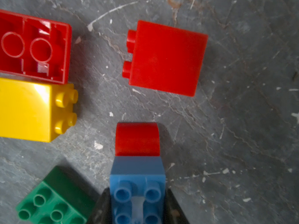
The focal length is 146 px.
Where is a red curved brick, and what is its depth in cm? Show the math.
Position in the image: (137, 139)
Opposite edges: (115, 139), (159, 139)
Apparent span = 159 − 115 = 44 px
Real span ≈ 3.1 cm
Distance = focal length × real span / apparent span = 146 × 3.1 / 44 = 10.3 cm
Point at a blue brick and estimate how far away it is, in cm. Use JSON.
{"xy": [137, 175], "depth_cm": 8.0}
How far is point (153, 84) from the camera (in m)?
0.081
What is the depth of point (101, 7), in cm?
10.1
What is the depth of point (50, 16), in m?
0.101
